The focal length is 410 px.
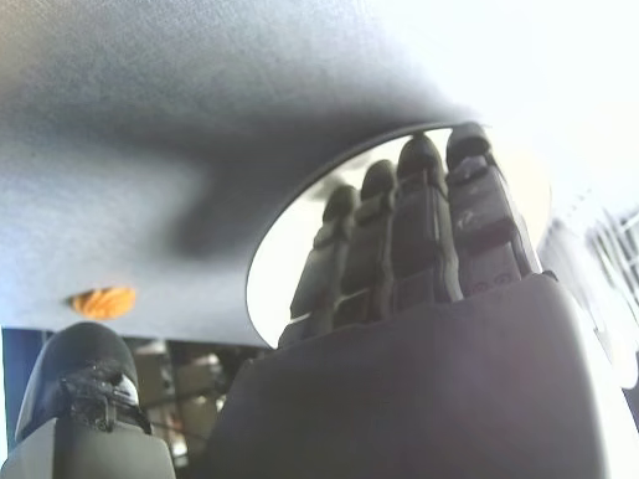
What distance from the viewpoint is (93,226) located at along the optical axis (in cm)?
20.3

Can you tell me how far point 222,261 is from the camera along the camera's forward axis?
0.304m

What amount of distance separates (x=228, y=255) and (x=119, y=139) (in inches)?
6.04

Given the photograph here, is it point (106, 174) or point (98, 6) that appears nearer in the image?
point (98, 6)

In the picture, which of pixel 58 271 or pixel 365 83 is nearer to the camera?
pixel 365 83

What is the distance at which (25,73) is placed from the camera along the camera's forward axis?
111 millimetres

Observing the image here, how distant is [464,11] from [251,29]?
73mm

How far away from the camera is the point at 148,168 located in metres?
0.170

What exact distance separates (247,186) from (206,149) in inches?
1.62

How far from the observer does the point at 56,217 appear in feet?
0.611

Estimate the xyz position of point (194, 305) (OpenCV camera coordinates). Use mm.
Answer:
(-124, 66, 403)

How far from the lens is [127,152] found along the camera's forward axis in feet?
0.515

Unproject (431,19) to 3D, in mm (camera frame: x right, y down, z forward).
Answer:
(37, -73, 140)

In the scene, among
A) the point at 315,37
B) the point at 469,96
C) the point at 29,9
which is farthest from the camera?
the point at 469,96

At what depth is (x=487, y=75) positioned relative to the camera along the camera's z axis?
17.8 centimetres

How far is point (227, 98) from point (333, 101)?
4.2 cm

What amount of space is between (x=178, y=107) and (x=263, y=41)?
1.49 inches

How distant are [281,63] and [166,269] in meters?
0.196

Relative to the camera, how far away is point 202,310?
0.437m

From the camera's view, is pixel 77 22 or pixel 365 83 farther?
pixel 365 83

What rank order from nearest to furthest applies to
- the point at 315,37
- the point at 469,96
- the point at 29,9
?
1. the point at 29,9
2. the point at 315,37
3. the point at 469,96

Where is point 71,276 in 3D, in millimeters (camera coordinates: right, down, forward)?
(-154, 23, 254)

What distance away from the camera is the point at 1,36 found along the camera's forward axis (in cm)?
9.9
